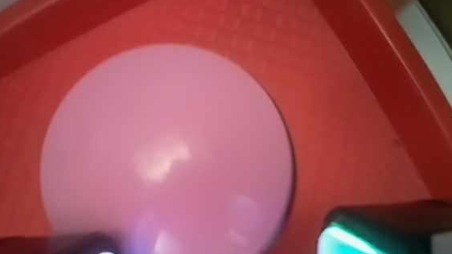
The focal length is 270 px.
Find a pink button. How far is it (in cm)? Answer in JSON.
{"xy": [166, 157], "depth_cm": 7.3}
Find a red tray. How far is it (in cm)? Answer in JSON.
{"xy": [377, 134], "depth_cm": 11.3}
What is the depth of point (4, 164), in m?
0.10
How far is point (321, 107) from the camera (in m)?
0.11
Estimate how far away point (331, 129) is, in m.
0.11
